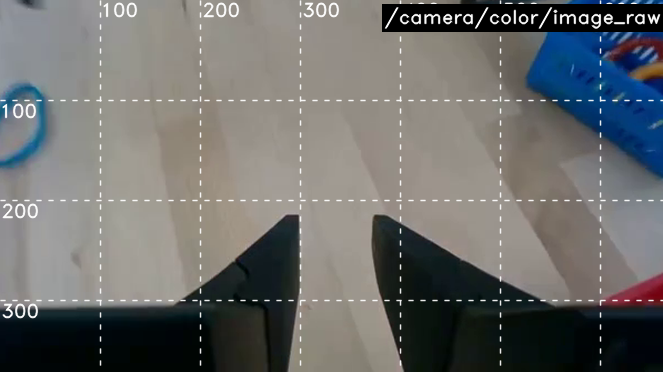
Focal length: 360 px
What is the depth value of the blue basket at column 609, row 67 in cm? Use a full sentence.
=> From the lens, the blue basket at column 609, row 67 is about 23.7 centimeters away.
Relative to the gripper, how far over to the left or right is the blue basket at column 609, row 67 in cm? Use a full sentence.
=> The side-to-side move that centers the gripper on the blue basket at column 609, row 67 is 19.0 centimeters right.
